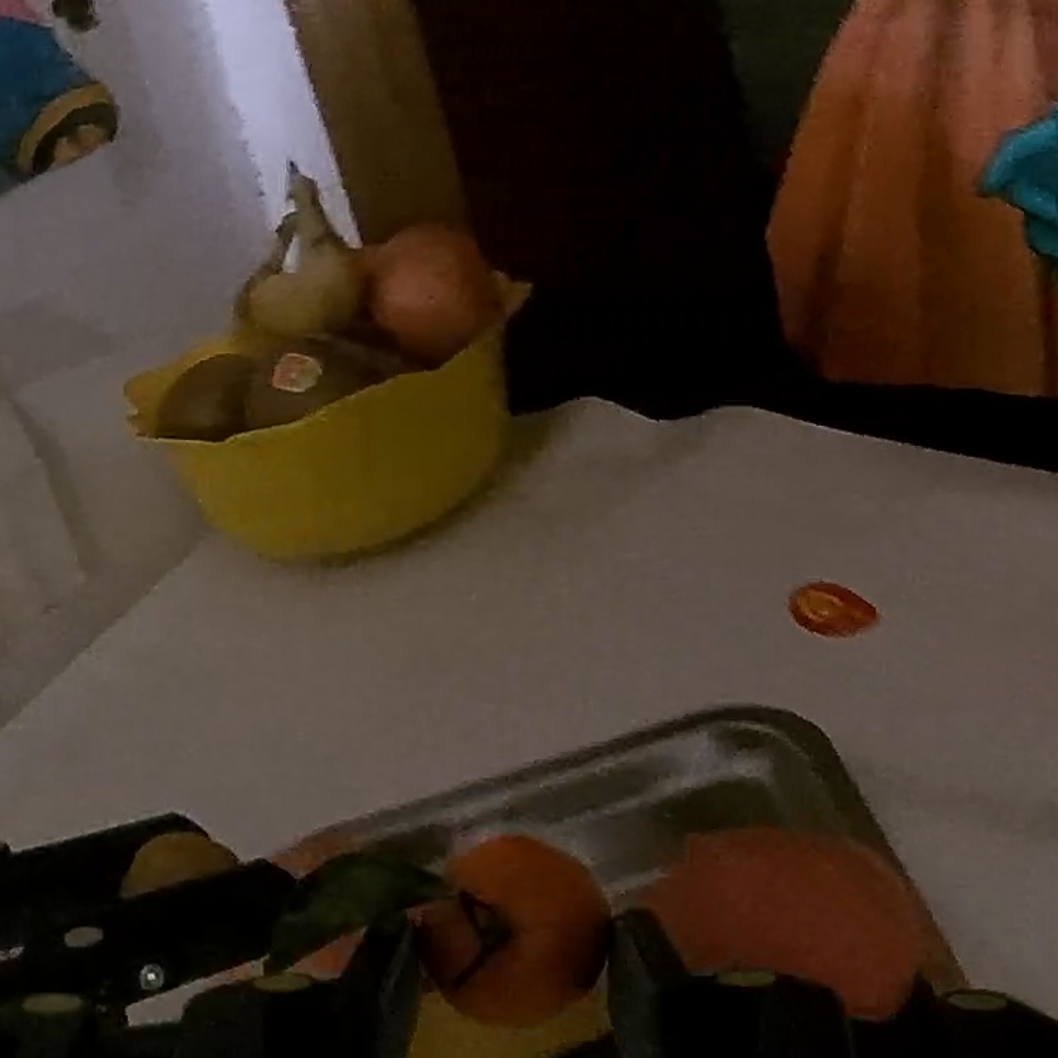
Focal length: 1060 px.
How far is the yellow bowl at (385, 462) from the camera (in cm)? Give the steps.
Actual size ≈ 16.4 cm
Opposite edges: (167, 454), (504, 438)
Apparent size = √((504 - 167)² + (454 - 438)²) = 337 px
Distance from the camera = focal length · actual size / apparent size = 1060 · 16.4 / 337 = 51.6 cm
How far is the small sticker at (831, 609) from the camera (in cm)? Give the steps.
Actual size ≈ 3.6 cm
Opposite edges: (789, 609), (876, 609)
Apparent size = 876 - 789 = 87 px
Distance from the camera = focal length · actual size / apparent size = 1060 · 3.6 / 87 = 43.9 cm
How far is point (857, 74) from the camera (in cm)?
57.6
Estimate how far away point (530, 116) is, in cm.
59.7
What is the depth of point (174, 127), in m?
0.533
